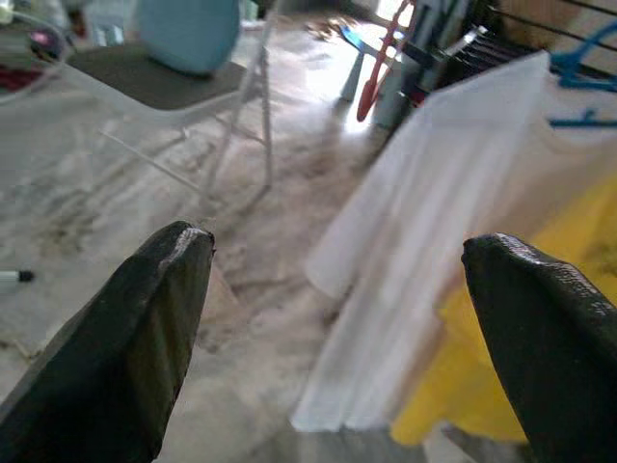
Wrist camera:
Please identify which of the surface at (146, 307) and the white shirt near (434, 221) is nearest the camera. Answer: The surface at (146, 307), I think.
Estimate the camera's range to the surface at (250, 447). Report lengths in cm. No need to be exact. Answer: Roughly 77 centimeters from the viewpoint.
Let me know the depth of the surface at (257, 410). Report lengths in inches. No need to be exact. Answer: Somewhere near 32 inches.
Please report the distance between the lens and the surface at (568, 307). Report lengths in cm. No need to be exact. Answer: Approximately 7 centimeters.
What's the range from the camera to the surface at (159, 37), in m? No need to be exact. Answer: Close to 0.90 meters.
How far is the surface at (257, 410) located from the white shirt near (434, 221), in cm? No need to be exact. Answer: ~60 centimeters
